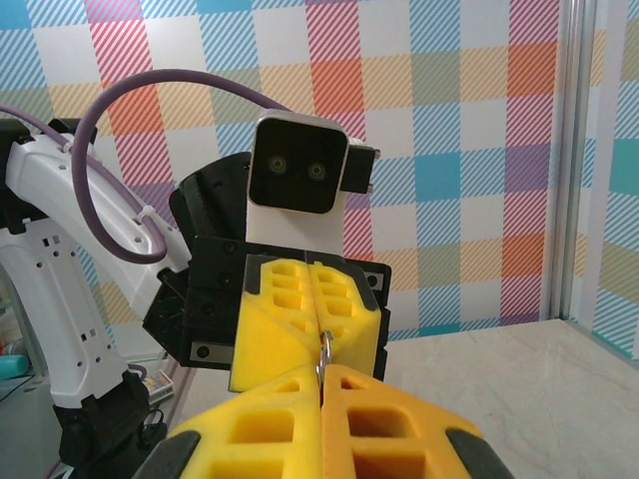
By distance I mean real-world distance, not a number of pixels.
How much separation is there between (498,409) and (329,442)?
584mm

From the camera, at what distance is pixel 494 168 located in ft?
2.416

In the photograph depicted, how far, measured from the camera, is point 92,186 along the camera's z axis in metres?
0.326

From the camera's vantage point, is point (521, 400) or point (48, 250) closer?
point (48, 250)

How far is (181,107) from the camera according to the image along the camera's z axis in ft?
2.191

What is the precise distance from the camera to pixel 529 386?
0.583m

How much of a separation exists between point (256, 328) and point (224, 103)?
24.47 inches

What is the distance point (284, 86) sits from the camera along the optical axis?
2.190 ft

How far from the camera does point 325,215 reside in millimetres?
196

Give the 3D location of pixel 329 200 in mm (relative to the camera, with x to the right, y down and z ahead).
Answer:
(7, -19, 186)

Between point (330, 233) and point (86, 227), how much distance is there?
222 millimetres

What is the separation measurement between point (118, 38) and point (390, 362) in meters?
0.703

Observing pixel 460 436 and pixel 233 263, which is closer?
pixel 460 436

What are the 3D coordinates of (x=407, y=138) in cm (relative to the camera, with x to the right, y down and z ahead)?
(16.8, -18.5, 70.8)

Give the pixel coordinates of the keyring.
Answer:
[324, 349]

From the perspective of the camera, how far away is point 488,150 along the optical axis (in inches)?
28.59

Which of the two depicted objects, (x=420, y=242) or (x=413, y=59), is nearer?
(x=413, y=59)

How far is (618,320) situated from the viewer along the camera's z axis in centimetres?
67.5
